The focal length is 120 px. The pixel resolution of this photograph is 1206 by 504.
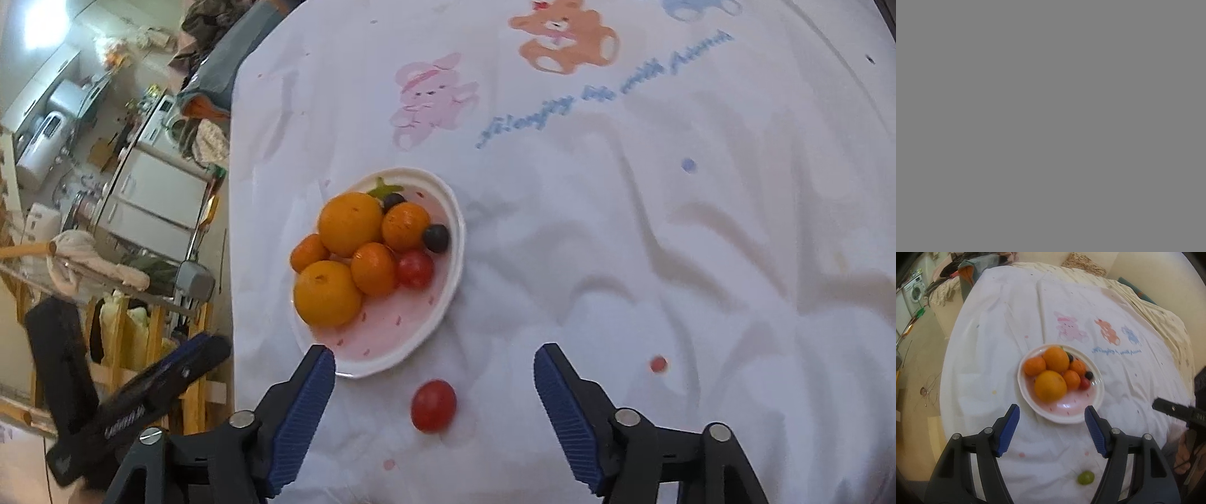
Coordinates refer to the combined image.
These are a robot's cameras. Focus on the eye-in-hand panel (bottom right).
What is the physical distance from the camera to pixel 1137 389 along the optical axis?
31.3 cm

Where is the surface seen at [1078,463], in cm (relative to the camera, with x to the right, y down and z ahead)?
(5.1, 16.7, 18.0)

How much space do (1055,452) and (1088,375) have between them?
0.191 metres

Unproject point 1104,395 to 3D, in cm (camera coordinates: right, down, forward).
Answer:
(13.4, 4.8, 28.2)

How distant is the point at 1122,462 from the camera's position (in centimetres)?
4.5

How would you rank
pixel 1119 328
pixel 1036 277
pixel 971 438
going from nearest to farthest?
pixel 971 438 < pixel 1119 328 < pixel 1036 277

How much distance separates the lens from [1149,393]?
317 mm

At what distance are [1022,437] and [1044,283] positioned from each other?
64.5 cm

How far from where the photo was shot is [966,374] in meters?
0.198

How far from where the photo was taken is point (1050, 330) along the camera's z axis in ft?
1.115

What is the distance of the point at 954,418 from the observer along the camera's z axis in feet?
0.550

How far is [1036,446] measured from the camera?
7.35 inches

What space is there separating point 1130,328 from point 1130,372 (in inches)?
12.62

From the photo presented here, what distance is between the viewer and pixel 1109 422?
0.807 feet

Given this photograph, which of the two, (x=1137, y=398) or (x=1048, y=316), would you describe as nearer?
(x=1137, y=398)

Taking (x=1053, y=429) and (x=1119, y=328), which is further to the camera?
(x=1119, y=328)

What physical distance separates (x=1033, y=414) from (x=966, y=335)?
0.256 metres
